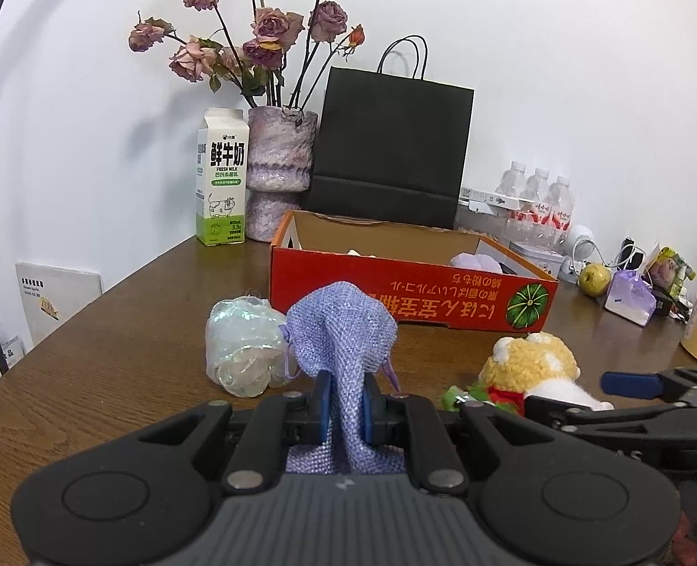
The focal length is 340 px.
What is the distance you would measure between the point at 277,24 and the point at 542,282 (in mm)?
498

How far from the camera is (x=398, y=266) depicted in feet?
1.086

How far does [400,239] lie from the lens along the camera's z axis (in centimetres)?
56.0

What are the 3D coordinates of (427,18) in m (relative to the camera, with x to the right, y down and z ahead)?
(0.167, -0.564, 0.553)

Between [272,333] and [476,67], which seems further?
[476,67]

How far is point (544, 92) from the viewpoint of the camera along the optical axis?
1.962 ft

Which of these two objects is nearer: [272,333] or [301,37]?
[272,333]

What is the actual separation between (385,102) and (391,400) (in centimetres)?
55.1

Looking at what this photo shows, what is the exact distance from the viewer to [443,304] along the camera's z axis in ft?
1.159

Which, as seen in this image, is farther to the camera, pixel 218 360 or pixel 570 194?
pixel 570 194

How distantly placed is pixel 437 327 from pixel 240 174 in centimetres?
40.3

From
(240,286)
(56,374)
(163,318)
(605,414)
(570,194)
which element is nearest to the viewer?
(605,414)

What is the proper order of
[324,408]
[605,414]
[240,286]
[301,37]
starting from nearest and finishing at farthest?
1. [324,408]
2. [605,414]
3. [240,286]
4. [301,37]

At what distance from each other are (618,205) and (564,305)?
450 millimetres

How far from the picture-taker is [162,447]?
0.201 feet

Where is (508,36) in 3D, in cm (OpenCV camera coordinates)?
(35.5, -55.4, 55.6)

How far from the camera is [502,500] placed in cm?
4.8

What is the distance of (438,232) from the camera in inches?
22.07

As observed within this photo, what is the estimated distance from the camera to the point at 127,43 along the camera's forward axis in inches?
21.44

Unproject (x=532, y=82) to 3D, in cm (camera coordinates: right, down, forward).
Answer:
(41.3, -45.5, 59.2)

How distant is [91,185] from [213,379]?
0.791 meters

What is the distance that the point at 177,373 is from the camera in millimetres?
234

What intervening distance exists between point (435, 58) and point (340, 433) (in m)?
0.729
